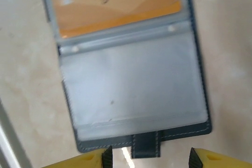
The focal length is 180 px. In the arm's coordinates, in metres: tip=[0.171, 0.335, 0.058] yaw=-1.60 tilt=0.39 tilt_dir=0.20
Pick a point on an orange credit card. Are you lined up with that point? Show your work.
Orange credit card: at (117, 6)
Spot straight below the gripper: (155, 131)
Offset right in the picture ≈ -0.027 m
Offset up in the picture ≈ 0.089 m
Picture right, in the arm's axes = (cos(yaw), sin(yaw)) = (cos(-1.60), sin(-1.60)) = (-0.029, -1.000)
Picture up, in the arm's axes = (-sin(yaw), cos(yaw)) = (1.000, -0.029)
Move = offset right * picture right + offset up * picture up = -0.027 * (-0.029, -1.000) + 0.089 * (1.000, -0.029) = (0.090, 0.024) m
Goal = tip + move = (0.171, 0.335) + (0.090, 0.024) = (0.261, 0.359) m
Length of the move = sqrt(0.090^2 + 0.024^2) = 0.093 m
Lined up (within 0.02 m)? 0.093 >= 0.02, so no
